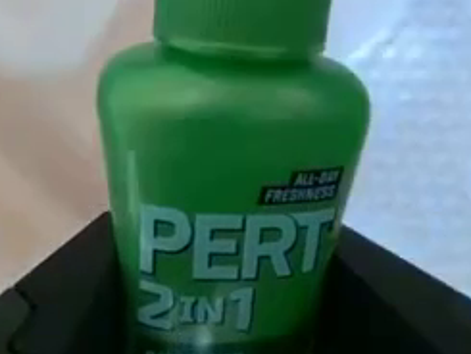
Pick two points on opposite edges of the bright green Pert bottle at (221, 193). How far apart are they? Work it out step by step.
True span ≈ 3.2 cm
Edges: (108, 193), (348, 193)
Span in pixels = 348 − 108 = 240 px
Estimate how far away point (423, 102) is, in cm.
26.0
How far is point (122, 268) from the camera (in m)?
0.086
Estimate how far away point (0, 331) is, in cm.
6.4
